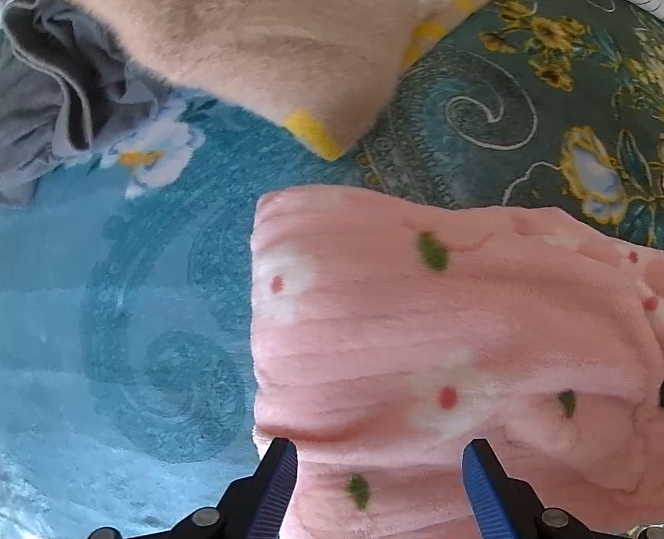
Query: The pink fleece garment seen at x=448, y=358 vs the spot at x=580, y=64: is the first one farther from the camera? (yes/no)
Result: no
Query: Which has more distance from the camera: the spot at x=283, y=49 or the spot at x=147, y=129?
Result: the spot at x=147, y=129
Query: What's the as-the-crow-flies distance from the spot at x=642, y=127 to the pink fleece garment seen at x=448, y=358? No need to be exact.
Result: roughly 35 centimeters
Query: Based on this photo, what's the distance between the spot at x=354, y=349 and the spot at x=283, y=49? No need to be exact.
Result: roughly 19 centimeters
